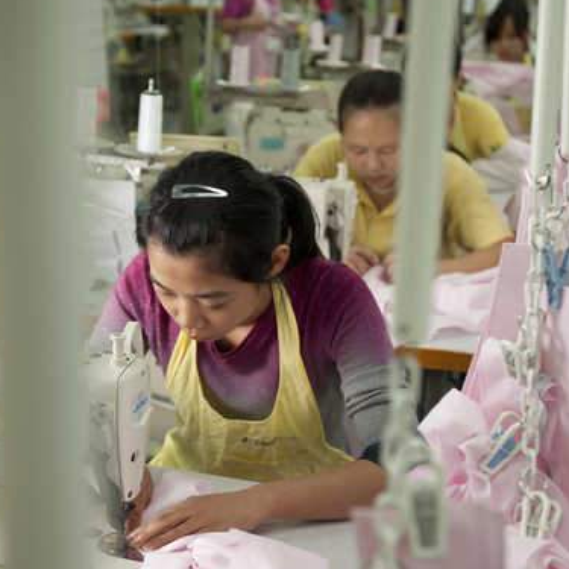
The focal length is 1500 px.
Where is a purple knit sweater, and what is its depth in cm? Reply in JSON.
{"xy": [257, 358], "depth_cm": 243.3}
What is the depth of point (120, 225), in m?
3.13
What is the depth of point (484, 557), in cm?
125.4
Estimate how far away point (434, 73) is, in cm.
123.1
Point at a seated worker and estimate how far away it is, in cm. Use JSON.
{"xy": [254, 349], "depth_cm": 242.6}
